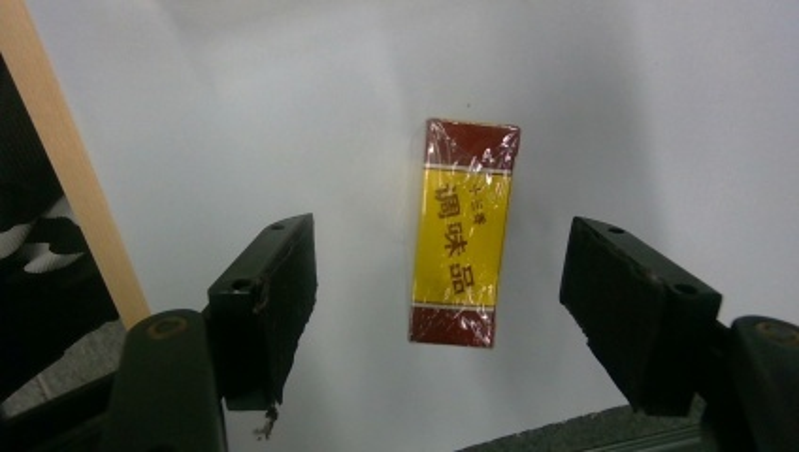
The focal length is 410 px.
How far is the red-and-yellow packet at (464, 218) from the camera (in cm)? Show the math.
Actual size: about 5.8 cm
Edge pixels: (452, 343), (474, 124)
Apparent size = sqrt((474 - 452)^2 + (343 - 124)^2) = 220 px
Depth = focal length * actual size / apparent size = 410 * 5.8 / 220 = 10.8 cm
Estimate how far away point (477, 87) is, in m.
0.215
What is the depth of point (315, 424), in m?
0.254
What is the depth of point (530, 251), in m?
0.234
